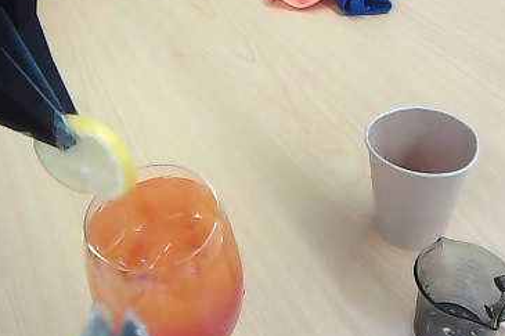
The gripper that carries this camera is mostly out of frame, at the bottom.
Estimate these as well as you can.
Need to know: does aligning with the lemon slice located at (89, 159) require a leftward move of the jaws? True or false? true
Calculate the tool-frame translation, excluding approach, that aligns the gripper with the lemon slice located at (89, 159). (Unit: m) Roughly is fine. left by 0.04 and down by 0.10
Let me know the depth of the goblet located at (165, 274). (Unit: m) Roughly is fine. 0.28
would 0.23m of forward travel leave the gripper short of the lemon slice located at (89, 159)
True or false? false
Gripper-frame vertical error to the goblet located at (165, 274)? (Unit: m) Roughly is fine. down by 0.13
